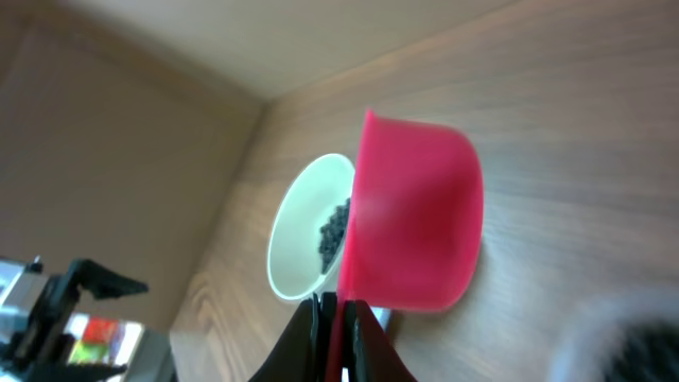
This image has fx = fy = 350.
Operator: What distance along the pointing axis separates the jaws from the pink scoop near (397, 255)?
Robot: 3.2 cm or so.
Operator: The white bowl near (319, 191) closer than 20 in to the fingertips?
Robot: yes
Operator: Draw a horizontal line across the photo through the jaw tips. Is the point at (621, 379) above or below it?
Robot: The point at (621, 379) appears below the jaw tips in the photo.
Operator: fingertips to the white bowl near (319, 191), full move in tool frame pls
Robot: Move the gripper 2.3 cm left, 11.7 cm down and 33.6 cm forward.
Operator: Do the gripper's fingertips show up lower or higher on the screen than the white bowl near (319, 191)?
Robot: The gripper's fingertips are lower in the photo.
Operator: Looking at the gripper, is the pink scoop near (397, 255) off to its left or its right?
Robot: Right, that's it.
